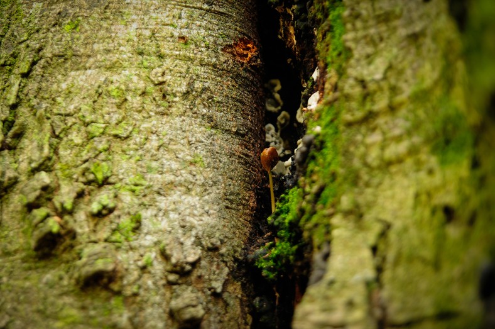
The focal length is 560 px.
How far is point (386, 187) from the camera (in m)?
0.24
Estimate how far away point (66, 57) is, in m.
0.31
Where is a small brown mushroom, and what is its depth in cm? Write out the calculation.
Position in the image: (268, 166)
Endpoints: (269, 147), (272, 212)
Apparent size = √((272 - 269)² + (212 - 147)²) = 65 px
Real size ≈ 3.9 cm
Distance = focal length · real size / apparent size = 560 · 3.9 / 65 = 33.6 cm
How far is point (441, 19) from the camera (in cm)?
23.5
